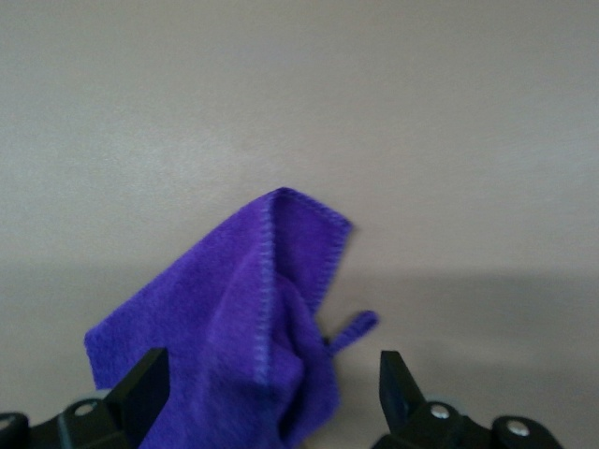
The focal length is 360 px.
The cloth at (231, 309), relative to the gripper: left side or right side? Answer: Left.
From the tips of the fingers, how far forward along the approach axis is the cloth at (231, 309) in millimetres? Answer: 12 mm.
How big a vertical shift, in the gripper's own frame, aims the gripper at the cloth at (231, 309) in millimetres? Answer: 19 mm up.
